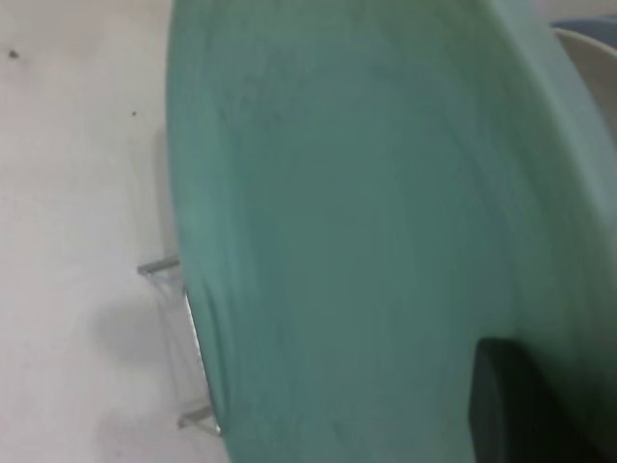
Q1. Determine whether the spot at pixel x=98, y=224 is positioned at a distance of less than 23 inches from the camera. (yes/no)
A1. yes

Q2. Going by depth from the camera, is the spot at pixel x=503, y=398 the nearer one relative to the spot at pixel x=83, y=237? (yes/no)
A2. yes

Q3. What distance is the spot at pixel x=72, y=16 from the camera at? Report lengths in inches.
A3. Roughly 12.9 inches from the viewpoint.

